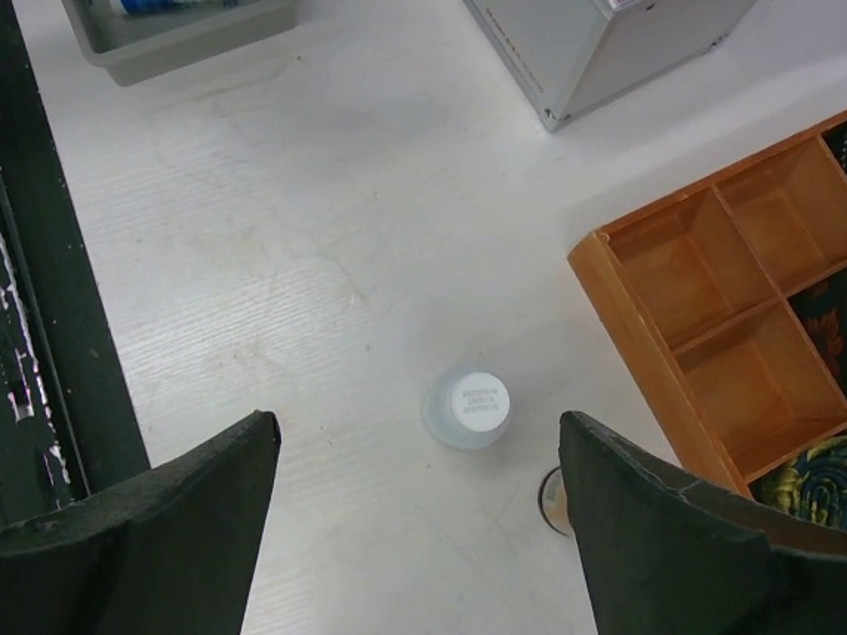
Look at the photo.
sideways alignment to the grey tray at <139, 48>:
18 cm left
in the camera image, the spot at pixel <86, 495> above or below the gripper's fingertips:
below
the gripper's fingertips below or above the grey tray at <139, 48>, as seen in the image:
below
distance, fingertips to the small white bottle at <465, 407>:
13 cm
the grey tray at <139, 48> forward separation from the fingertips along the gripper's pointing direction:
30 cm
